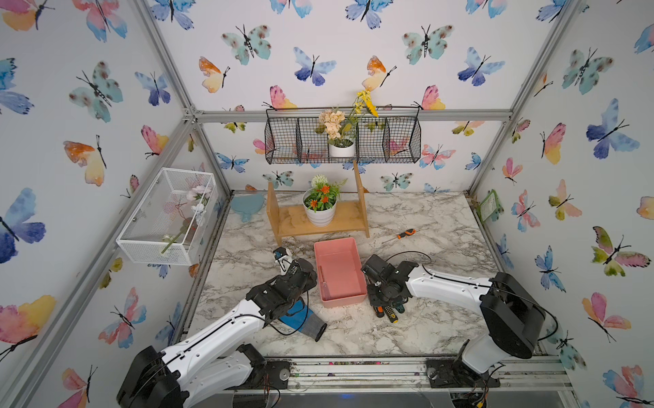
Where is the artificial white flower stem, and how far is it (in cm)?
(198, 218), 71.0 cm
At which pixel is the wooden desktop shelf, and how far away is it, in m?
(288, 220), 1.035 m
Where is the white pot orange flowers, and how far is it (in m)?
(320, 200), 0.900 m
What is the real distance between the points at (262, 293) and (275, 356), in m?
0.34
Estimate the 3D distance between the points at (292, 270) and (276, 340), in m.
0.35
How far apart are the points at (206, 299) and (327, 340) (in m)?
0.45
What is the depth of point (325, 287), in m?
0.92
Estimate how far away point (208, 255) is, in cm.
106.8
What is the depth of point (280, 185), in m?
1.25
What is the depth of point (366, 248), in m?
1.05
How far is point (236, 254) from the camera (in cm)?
102.1
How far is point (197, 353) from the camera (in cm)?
44.4
